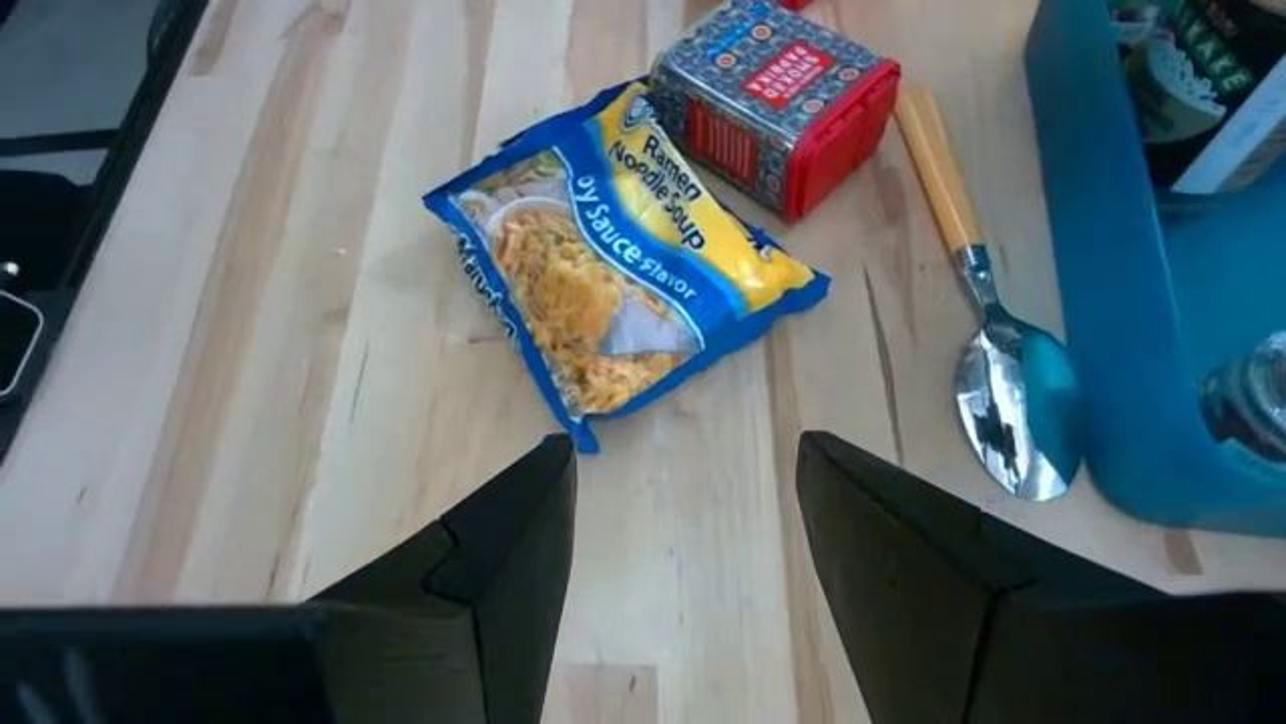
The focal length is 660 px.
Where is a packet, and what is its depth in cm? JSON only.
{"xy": [627, 280], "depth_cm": 23.8}
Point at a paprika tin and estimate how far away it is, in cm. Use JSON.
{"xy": [774, 93], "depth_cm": 25.8}
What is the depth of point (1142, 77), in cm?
23.4
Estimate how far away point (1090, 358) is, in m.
0.226
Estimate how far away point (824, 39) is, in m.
0.270
